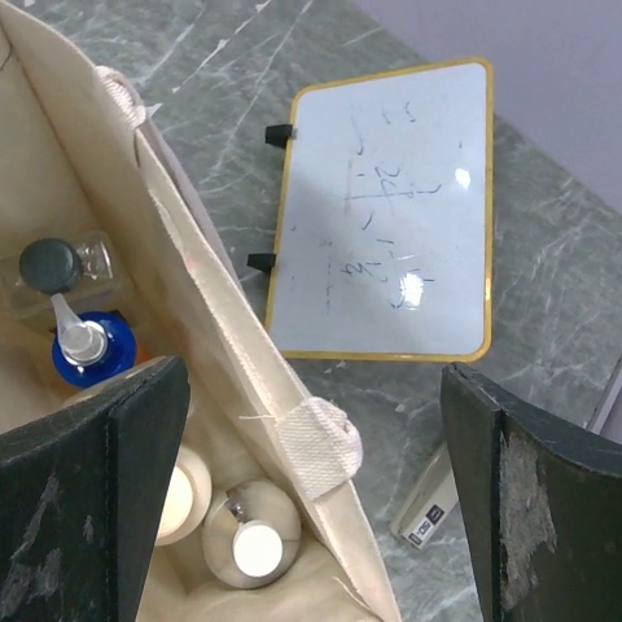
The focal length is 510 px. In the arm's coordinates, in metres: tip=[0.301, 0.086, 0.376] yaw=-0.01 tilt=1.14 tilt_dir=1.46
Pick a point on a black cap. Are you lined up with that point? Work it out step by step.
Black cap: pixel (49, 262)
Going straight down, the gripper lands at: (292, 387)
Gap right in the picture ≈ -0.141 m
Gap up in the picture ≈ 0.085 m
Picture right, in the arm's axes = (cos(yaw), sin(yaw)) = (cos(-0.01), sin(-0.01)) = (1.000, -0.010)
Picture up, in the arm's axes = (-sin(yaw), cos(yaw)) = (0.010, 1.000)
Move = gap right · picture right + gap up · picture up = -0.141 · (1.000, -0.010) + 0.085 · (0.010, 1.000) = (-0.140, 0.086) m
Goal = tip + move = (0.301, 0.086) + (-0.140, 0.086) = (0.161, 0.172) m
Distance to move = √((-0.140)² + 0.086²) = 0.164 m
Lined up (within 0.02 m)? 0.164 ≥ 0.02, so no
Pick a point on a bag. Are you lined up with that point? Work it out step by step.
Bag: pixel (35, 143)
Going straight down, the gripper lands at: (292, 387)
Gap right in the picture ≈ -0.146 m
Gap up in the picture ≈ 0.146 m
Picture right, in the arm's axes = (cos(yaw), sin(yaw)) = (cos(-0.01), sin(-0.01)) = (1.000, -0.010)
Picture up, in the arm's axes = (-sin(yaw), cos(yaw)) = (0.010, 1.000)
Move = gap right · picture right + gap up · picture up = -0.146 · (1.000, -0.010) + 0.146 · (0.010, 1.000) = (-0.145, 0.147) m
Goal = tip + move = (0.301, 0.086) + (-0.145, 0.147) = (0.156, 0.233) m
Distance to move = √((-0.145)² + 0.147²) = 0.206 m
Lined up (within 0.02 m)? 0.206 ≥ 0.02, so no
